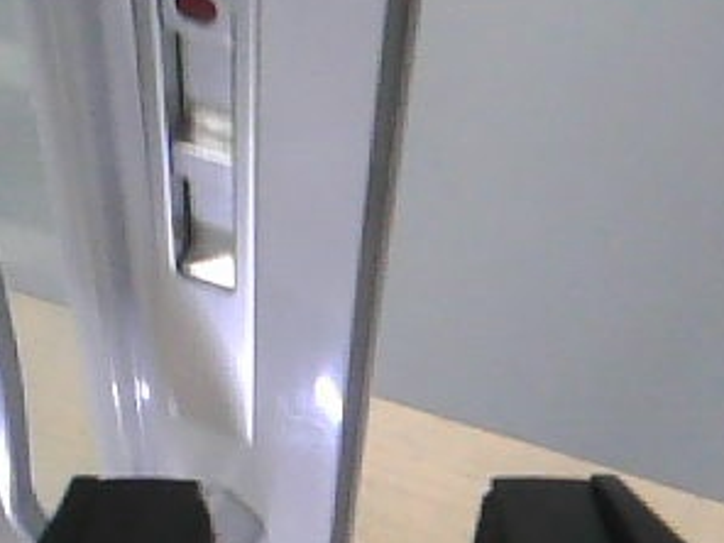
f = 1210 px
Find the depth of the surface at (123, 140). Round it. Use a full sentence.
The surface at (123, 140) appears at a camera distance of 0.30 metres.
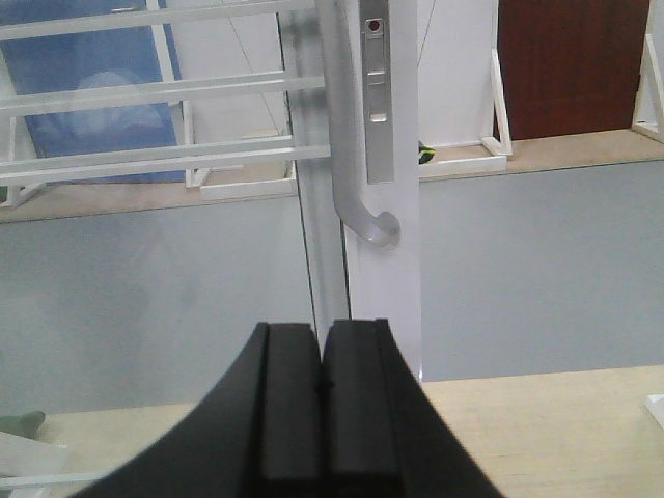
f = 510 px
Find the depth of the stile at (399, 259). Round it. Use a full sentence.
The stile at (399, 259) appears at a camera distance of 0.55 metres.
